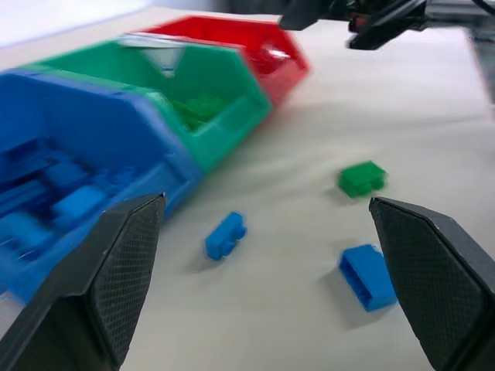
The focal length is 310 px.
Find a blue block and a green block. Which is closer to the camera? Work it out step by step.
Blue block: at (363, 268), depth ≈ 17.0 cm
Green block: at (360, 179), depth ≈ 23.2 cm
Comparison: 17.0 < 23.2
Answer: blue block
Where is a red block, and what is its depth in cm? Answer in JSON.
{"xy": [272, 56], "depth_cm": 37.5}
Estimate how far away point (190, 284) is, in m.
0.17
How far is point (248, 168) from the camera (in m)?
0.26
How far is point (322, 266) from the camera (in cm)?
17.8
